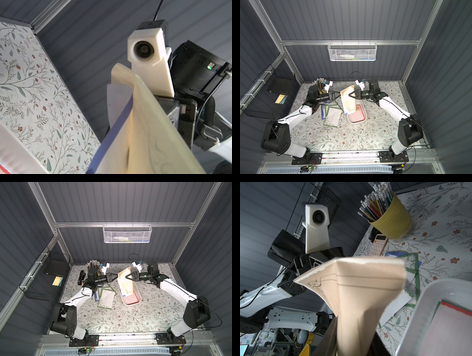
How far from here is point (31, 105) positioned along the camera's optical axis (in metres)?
0.446

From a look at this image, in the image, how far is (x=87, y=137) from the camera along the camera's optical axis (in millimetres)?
656

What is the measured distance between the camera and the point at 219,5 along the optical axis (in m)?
0.670

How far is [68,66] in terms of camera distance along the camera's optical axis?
0.763 m

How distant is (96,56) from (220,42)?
46.9 centimetres

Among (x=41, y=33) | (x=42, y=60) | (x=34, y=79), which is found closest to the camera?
(x=34, y=79)

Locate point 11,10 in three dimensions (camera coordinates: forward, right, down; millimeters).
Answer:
(555, -395, -274)

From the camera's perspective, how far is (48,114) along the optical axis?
50.0 centimetres

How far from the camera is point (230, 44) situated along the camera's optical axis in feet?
2.272

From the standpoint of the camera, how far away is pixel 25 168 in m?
0.300

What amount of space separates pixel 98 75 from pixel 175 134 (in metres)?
0.675

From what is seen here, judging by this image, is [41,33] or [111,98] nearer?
[111,98]

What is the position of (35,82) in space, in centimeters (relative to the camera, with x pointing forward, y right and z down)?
(51.5, -27.6, -1.5)

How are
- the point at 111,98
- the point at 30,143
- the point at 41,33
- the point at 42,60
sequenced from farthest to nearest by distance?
the point at 41,33
the point at 42,60
the point at 30,143
the point at 111,98

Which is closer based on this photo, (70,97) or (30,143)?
(30,143)

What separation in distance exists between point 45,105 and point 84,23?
39.5cm

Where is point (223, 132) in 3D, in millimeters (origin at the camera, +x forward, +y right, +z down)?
(297, 165, 68)

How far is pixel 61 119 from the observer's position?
55.3 cm

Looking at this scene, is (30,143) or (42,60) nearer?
(30,143)

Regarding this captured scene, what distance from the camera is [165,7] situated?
685 mm

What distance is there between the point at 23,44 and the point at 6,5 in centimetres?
13.7

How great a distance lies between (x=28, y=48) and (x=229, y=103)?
0.801m

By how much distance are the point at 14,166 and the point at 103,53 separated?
55.1cm
